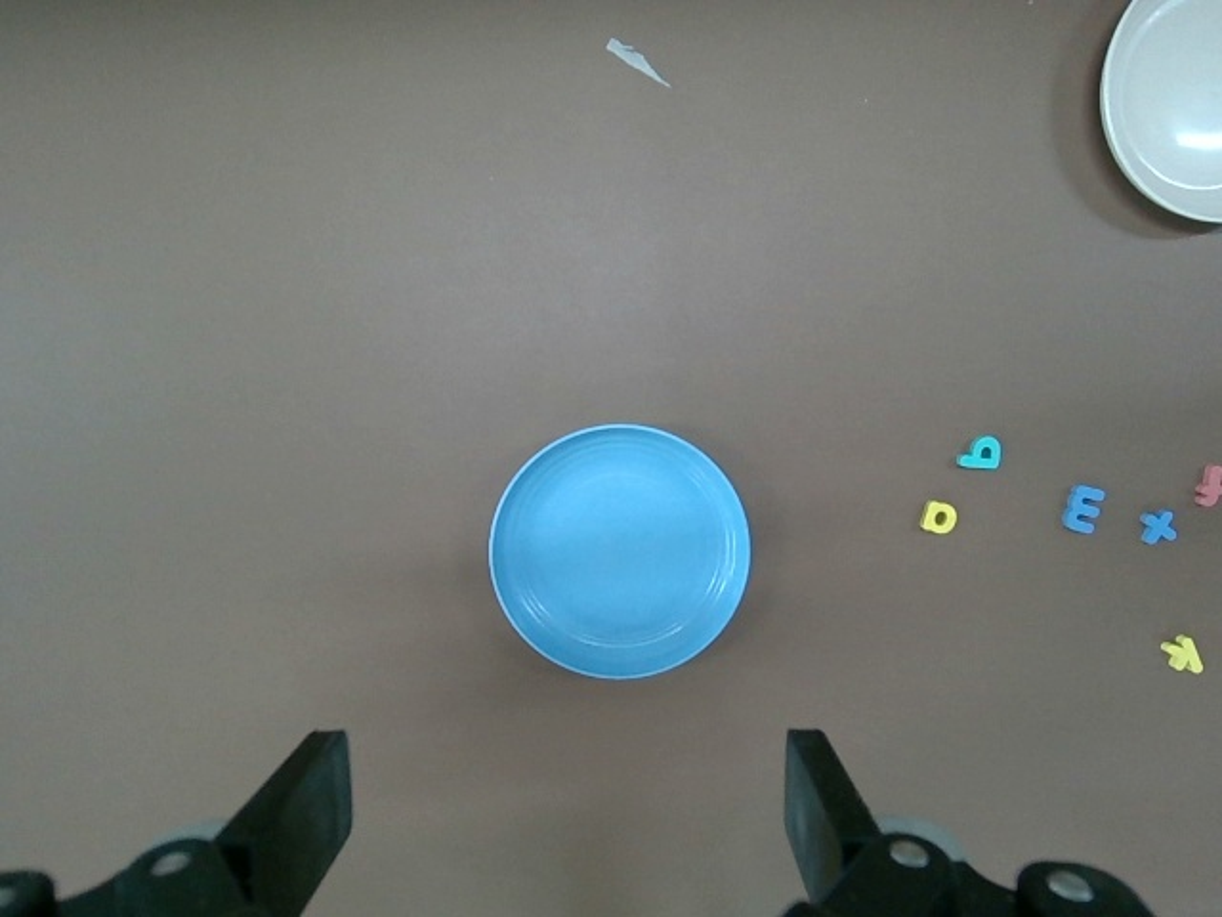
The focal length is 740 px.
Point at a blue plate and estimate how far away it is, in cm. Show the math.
Location: (621, 543)
Edge pixels: (489, 551), (749, 551)
Size in the image = 749 - 489 = 260 px
Actual size ≈ 19.6 cm
Depth = focal length · actual size / size in the image = 740 · 19.6 / 260 = 55.8 cm
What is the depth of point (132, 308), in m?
0.55
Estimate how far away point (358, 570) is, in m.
0.58
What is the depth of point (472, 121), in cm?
54.1
